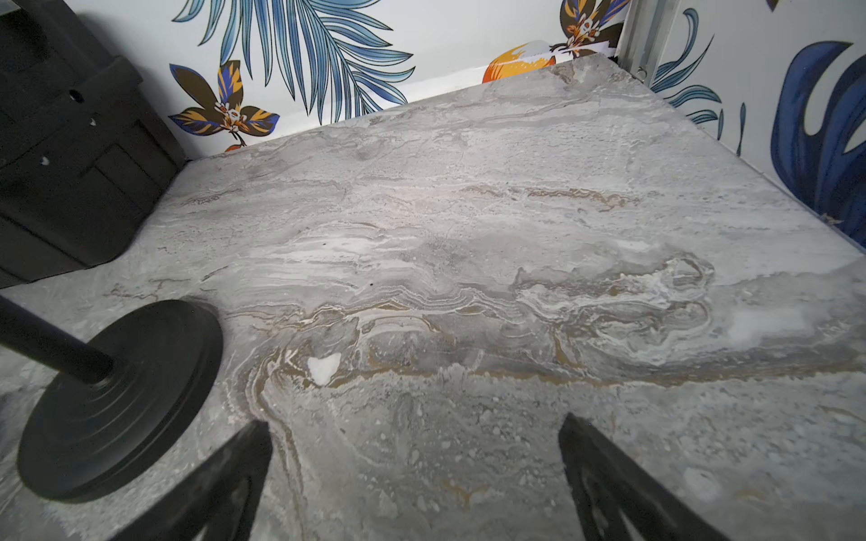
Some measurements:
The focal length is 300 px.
**Along the tool's pointing axis, how far past the tip is the glossy black pole? Reply in plain English.**
0.064m or so.

**Give the horizontal offset in the image from the fingertips to the glossy black pole. Reply in plain English.**
It comes to 0.197m to the left.

